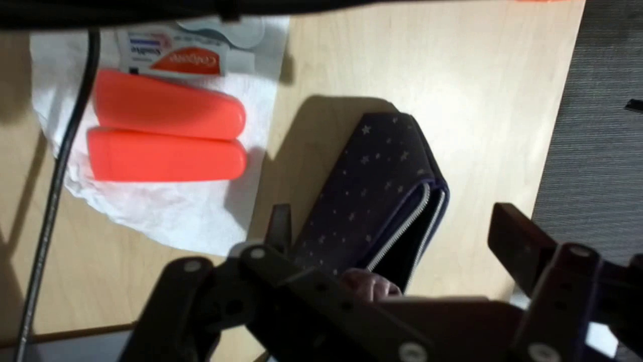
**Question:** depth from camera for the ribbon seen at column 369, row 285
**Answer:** 20.1 cm, roughly.

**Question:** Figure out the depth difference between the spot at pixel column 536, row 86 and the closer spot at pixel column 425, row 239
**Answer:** By about 10.2 cm.

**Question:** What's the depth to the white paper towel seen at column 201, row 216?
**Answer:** The white paper towel seen at column 201, row 216 sits about 32.8 cm away.

